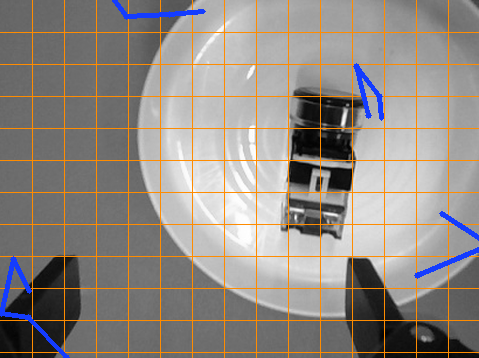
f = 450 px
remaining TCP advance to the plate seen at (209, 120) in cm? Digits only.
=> 8.0
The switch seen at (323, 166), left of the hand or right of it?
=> right
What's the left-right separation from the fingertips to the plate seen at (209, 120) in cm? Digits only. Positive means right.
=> -0.7
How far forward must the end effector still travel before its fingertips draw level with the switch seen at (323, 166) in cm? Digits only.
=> 4.3
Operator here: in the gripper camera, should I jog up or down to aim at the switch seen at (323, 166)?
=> up
